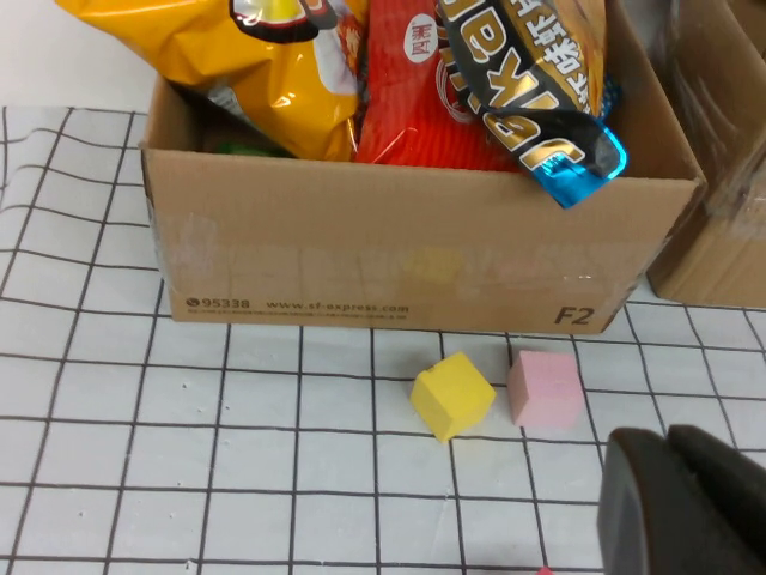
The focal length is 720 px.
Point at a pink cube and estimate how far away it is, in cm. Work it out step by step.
Position in the image: (546, 395)
Endpoints: (545, 352), (545, 427)
Span in pixels = 427 - 352 = 75 px
Physical span ~ 4.8 cm
Distance = focal length * physical span / span in pixels = 720 * 4.8 / 75 = 46.1 cm
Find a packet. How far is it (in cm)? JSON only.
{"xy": [522, 59], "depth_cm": 37.9}
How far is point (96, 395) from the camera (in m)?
0.44
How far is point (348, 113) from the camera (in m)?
0.45
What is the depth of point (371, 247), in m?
0.43
